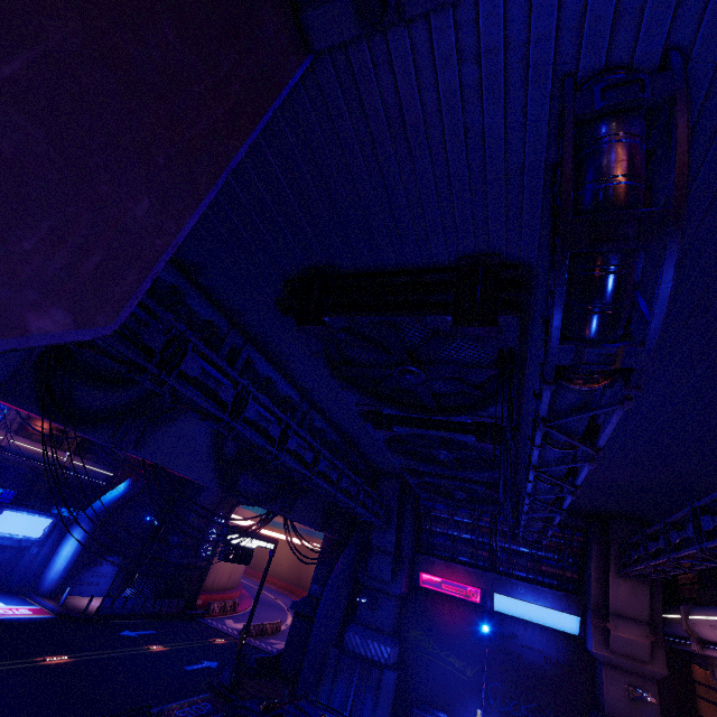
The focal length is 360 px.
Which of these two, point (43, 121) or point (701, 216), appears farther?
point (701, 216)

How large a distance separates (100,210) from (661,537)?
58.9 feet

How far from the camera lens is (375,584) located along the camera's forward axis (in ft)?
73.5

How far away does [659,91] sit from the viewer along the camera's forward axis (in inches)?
144

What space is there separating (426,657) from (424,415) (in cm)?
2036

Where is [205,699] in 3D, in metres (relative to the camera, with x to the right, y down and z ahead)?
(-7.46, 16.64, 17.48)

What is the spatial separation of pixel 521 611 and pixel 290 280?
80.0ft

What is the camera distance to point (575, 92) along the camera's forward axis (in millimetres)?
4020

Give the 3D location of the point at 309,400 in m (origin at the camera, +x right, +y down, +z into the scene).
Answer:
(-2.13, 1.83, 15.63)

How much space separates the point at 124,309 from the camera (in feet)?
7.98

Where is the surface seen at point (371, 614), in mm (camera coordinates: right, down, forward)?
(783, 15553, 21781)

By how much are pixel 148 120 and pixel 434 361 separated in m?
7.50

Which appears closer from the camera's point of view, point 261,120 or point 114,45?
point 114,45

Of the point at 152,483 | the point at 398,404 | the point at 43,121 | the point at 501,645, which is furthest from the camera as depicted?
the point at 152,483

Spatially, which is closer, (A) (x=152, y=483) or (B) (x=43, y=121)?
(B) (x=43, y=121)

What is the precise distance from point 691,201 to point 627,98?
2.36m

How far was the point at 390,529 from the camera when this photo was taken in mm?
22484

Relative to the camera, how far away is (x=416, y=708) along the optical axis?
19922 millimetres

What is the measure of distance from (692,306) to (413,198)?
5443mm

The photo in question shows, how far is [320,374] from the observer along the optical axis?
42.9 feet

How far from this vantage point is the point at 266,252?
323 inches

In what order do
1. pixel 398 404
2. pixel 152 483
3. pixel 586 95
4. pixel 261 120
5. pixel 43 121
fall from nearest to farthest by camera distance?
1. pixel 43 121
2. pixel 261 120
3. pixel 586 95
4. pixel 398 404
5. pixel 152 483

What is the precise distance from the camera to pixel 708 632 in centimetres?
1445
